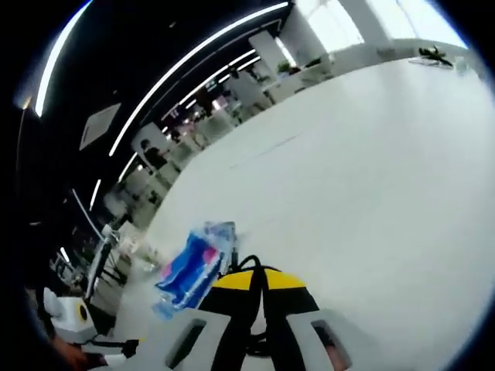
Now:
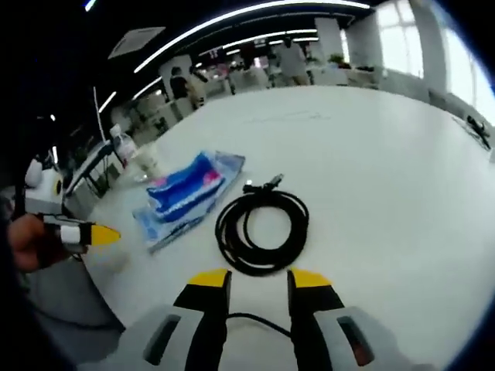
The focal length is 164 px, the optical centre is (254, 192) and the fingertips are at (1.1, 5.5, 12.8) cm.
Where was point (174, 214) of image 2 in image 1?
[190, 302]
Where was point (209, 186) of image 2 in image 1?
[211, 264]
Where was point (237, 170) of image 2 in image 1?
[232, 237]
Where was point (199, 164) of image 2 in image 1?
[193, 247]
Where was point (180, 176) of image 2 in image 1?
[181, 264]
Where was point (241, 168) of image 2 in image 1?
[235, 234]
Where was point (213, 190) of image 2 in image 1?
[217, 267]
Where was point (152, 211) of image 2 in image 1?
[169, 305]
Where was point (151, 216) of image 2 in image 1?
[171, 309]
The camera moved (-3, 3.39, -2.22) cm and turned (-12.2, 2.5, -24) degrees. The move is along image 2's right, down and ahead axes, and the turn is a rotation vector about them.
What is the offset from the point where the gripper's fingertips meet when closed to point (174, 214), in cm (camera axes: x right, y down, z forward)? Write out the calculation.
Match in image 1: (190, 302)
Lens distortion: too large to triangulate
Depth ≈ 23.6 cm
Right of the camera ≈ -12.6 cm
Down from the camera ≈ 3.5 cm
From the fingertips = (right, down, depth) - fingertips = (-12.6, 3.5, 23.6) - (1.1, 5.5, 12.8) = (-13.7, -2.0, 10.8) cm
Between the fingers? no
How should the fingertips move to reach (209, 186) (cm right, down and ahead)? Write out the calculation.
Match in image 1: (211, 264)
Lens distortion: too large to triangulate
Depth ≈ 25.8 cm
Right of the camera ≈ -7.3 cm
Down from the camera ≈ -0.9 cm
From the fingertips = (right, down, depth) - fingertips = (-7.3, -0.9, 25.8) - (1.1, 5.5, 12.8) = (-8.4, -6.4, 13.0) cm
Between the fingers? no
